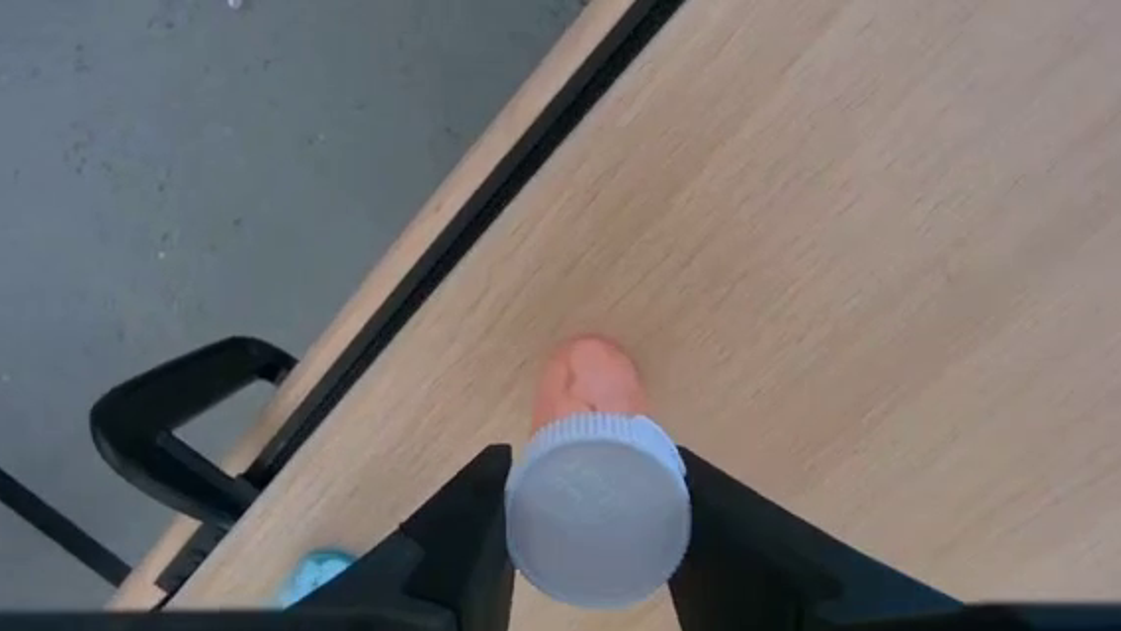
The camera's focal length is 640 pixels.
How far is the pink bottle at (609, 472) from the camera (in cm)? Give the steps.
Real size ≈ 2.2 cm
Edge pixels: (513, 472), (683, 472)
Size in the image = 683 - 513 = 170 px
Distance = focal length · real size / size in the image = 640 · 2.2 / 170 = 8.3 cm
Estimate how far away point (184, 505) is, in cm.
27.7
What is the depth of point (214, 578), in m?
0.168
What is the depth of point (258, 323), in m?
1.216
